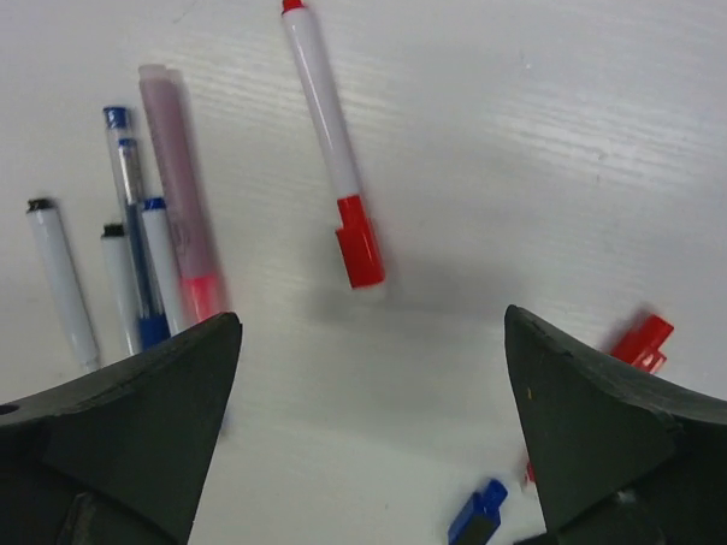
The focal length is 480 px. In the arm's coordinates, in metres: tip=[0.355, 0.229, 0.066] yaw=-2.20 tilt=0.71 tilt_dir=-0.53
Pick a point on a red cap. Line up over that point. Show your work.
Red cap: pixel (360, 242)
Going straight down, the gripper lands at: (383, 290)
Offset right in the image ≈ -0.008 m
Offset up in the image ≈ 0.021 m
Image right, in the arm's axes = (cos(yaw), sin(yaw)) = (cos(-2.20), sin(-2.20)) = (-0.589, -0.808)
Image up, in the arm's axes = (-sin(yaw), cos(yaw)) = (0.808, -0.589)
Move = offset right × image right + offset up × image up = -0.008 × (-0.589, -0.808) + 0.021 × (0.808, -0.589) = (0.022, -0.006) m
Goal = tip + move = (0.355, 0.229) + (0.022, -0.006) = (0.377, 0.223) m
Distance to move = √(0.022² + (-0.006)²) = 0.023 m
Lined up before moving (within 0.02 m)? 0.023 ≥ 0.02, so no
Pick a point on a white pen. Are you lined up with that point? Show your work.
White pen: pixel (321, 107)
Going straight down, the gripper lands at: (383, 290)
Offset right in the image ≈ -0.021 m
Offset up in the image ≈ 0.069 m
Image right, in the arm's axes = (cos(yaw), sin(yaw)) = (cos(-2.20), sin(-2.20)) = (-0.589, -0.808)
Image up, in the arm's axes = (-sin(yaw), cos(yaw)) = (0.808, -0.589)
Move = offset right × image right + offset up × image up = -0.021 × (-0.589, -0.808) + 0.069 × (0.808, -0.589) = (0.068, -0.024) m
Goal = tip + move = (0.355, 0.229) + (0.068, -0.024) = (0.423, 0.205) m
Distance to move = √(0.068² + (-0.024)²) = 0.072 m
Lined up (within 0.02 m)? 0.072 ≥ 0.02, so no
